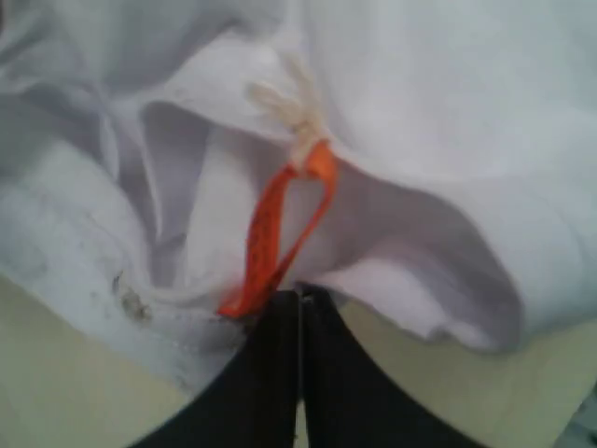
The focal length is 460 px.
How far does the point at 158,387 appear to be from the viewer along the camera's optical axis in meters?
0.300

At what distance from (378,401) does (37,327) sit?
26.3 cm

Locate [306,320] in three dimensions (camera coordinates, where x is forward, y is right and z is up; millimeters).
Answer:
(100, 2, -26)

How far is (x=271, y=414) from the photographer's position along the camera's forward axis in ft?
0.219

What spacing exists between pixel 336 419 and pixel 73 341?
0.258 meters

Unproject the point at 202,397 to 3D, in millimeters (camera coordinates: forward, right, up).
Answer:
(70, -14, -29)

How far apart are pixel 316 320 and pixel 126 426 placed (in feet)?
0.984

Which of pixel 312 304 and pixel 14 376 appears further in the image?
pixel 14 376

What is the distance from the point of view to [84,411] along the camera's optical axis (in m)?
0.326

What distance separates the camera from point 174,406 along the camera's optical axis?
311mm

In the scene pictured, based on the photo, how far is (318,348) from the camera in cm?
8.8

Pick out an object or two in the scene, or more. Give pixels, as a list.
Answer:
- orange tag [279, 224]

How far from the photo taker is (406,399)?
0.071 meters

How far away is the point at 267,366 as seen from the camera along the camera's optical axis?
0.081 m

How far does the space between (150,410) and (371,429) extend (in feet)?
0.982

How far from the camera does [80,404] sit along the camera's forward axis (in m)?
0.321
